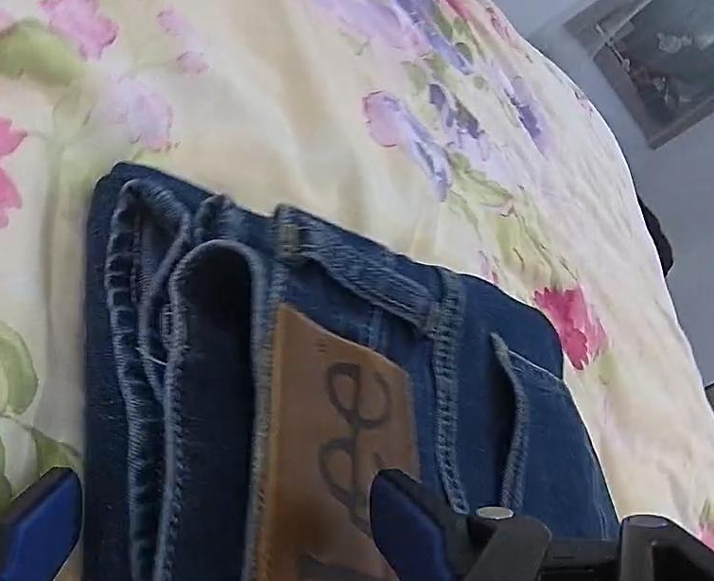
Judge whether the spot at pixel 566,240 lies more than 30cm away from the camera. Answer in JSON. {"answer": true}
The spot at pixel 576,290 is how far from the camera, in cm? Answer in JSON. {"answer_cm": 47.7}
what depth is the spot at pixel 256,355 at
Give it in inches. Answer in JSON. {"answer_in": 6.7}
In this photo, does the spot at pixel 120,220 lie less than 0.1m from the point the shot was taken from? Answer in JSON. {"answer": false}
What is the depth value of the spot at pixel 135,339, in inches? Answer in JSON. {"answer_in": 6.6}
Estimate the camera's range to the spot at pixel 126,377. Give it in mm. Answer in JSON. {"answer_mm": 161}
